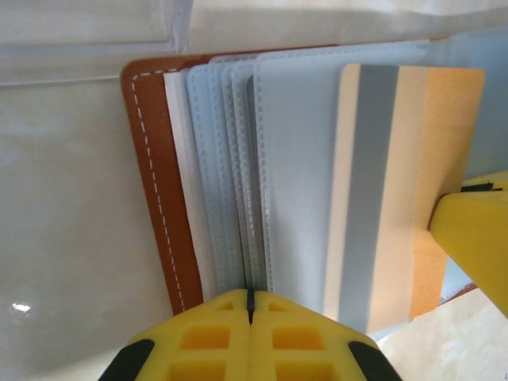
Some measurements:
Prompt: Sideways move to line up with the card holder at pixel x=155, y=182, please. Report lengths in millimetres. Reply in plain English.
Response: Centering the tool tip on the card holder at pixel x=155, y=182 calls for a sideways translation of 25 mm to the left.

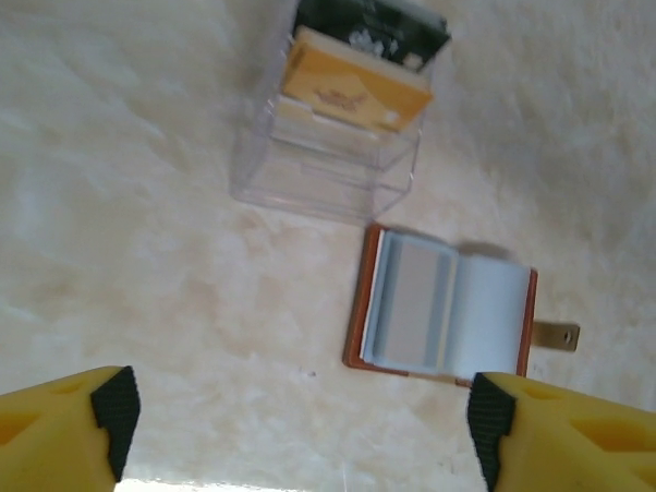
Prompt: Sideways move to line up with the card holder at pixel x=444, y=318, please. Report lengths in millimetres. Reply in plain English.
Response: Centering the tool tip on the card holder at pixel x=444, y=318 calls for a sideways translation of 107 mm to the right.

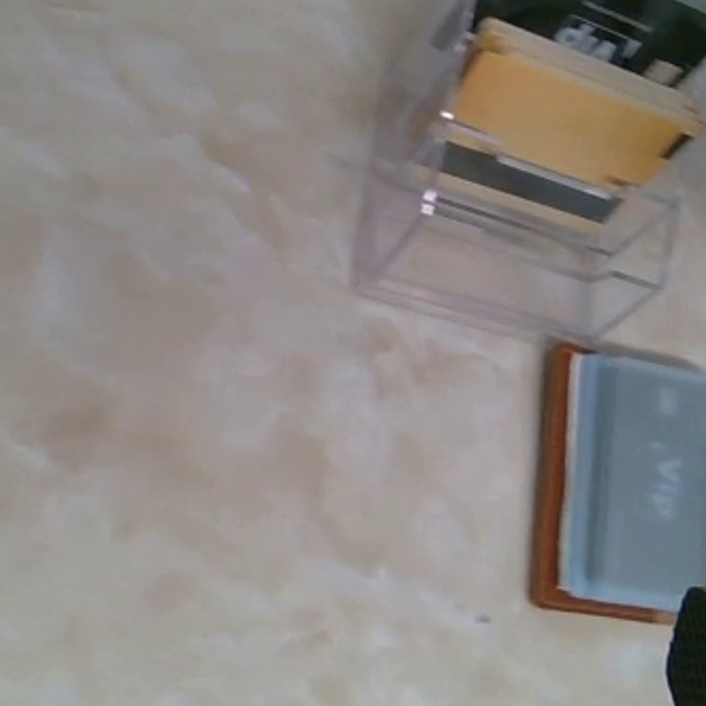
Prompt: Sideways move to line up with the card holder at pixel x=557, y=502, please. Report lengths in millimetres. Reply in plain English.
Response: Centering the tool tip on the card holder at pixel x=557, y=502 calls for a sideways translation of 115 mm to the right.

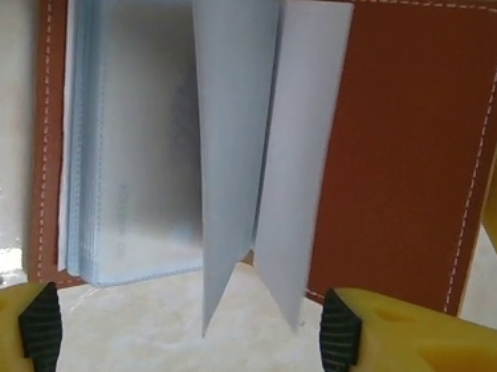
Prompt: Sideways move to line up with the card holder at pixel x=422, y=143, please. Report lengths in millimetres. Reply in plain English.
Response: Centering the tool tip on the card holder at pixel x=422, y=143 calls for a sideways translation of 65 mm to the right.

